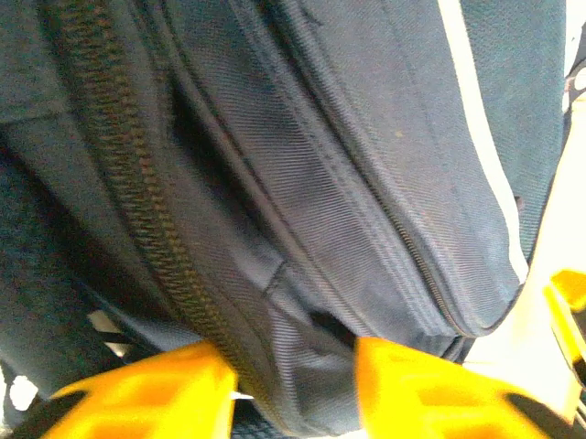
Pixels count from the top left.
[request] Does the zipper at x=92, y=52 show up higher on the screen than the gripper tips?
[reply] Yes.
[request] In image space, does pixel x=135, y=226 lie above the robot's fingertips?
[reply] Yes.
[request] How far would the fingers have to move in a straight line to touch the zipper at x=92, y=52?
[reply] Approximately 0.079 meters.
